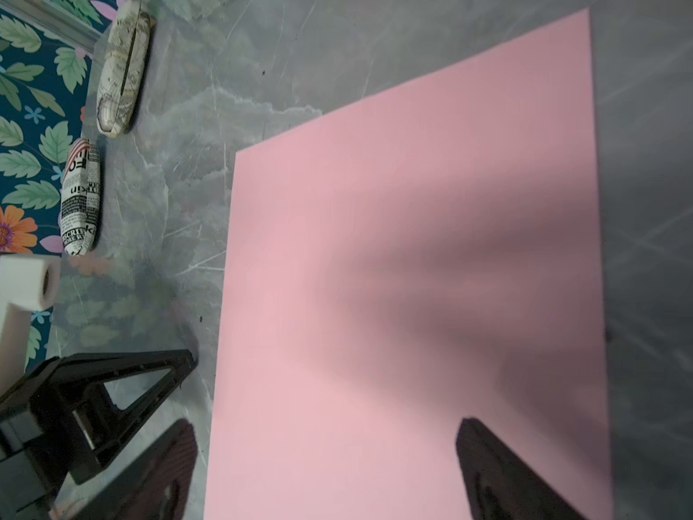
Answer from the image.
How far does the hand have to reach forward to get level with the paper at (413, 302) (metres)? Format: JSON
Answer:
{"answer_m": 0.053}
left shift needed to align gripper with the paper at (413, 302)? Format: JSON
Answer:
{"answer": false}
